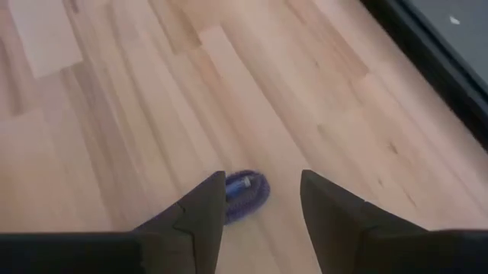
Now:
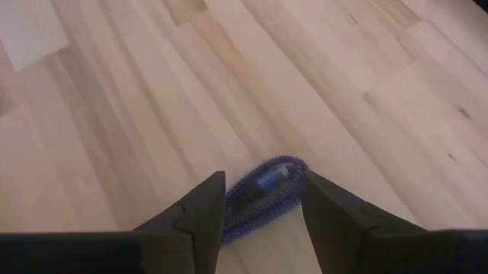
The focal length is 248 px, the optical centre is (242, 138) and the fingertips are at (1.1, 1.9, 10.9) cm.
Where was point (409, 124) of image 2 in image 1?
[351, 153]
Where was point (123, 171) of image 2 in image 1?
[119, 174]
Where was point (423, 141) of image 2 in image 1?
[360, 168]
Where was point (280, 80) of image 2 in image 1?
[253, 108]
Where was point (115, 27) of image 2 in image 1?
[123, 50]
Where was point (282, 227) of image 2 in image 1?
[243, 227]
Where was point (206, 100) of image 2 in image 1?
[192, 120]
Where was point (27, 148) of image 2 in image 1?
[36, 146]
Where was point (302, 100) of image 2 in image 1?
[268, 125]
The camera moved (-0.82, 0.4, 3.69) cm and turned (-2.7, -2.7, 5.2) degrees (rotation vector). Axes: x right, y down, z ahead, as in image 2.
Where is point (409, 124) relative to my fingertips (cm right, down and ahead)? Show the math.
Same point in image 1: (351, 153)
Lens distortion: small
With the camera's turn undone = (351, 153) rotated by (2.7, 2.7, -5.2) degrees = (366, 131)
Disparity in x = 366 - 409 = -43 px
Pixels from centre = 366 - 242 = 124 px
Depth = (focal length * move right - pixels from centre * move ahead) / disparity = (248 * (-0.82) - 124 * 3.69) / (-43) = (-203.36 - 457.56) / (-43) = -660.92 / (-43) = 15.4 cm
Right of the camera = (x - centre x) * depth / focal length = (409 - 242) * 15.4 / 248 = 10.4 cm
Down from the camera = (y - centre y) * depth / focal length = (124 - 138) * 15.4 / 248 = -0.9 cm
From the fingertips = (right, down, depth) - fingertips = (10.4, -0.9, 15.4) - (1.1, 1.9, 10.9) = (9.3, -2.8, 4.5) cm
Would the fingertips close on that exact spot? no
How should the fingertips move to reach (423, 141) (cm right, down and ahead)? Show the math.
Same point in image 1: (360, 168)
Lens distortion: small
With the camera's turn undone = (360, 168) rotated by (2.7, 2.7, -5.2) degrees = (376, 145)
Disparity in x = 376 - 423 = -47 px
Pixels from centre = 376 - 242 = 134 px
Depth = (focal length * move right - pixels from centre * move ahead) / disparity = (248 * (-0.82) - 134 * 3.69) / (-47) = (-203.36 - 494.46) / (-47) = -697.82 / (-47) = 14.8 cm
Right of the camera = (x - centre x) * depth / focal length = (423 - 242) * 14.8 / 248 = 10.8 cm
Down from the camera = (y - centre y) * depth / focal length = (141 - 138) * 14.8 / 248 = 0.2 cm
From the fingertips = (right, down, depth) - fingertips = (10.8, 0.2, 14.8) - (1.1, 1.9, 10.9) = (9.7, -1.7, 3.9) cm
Would the fingertips close on that exact spot? no
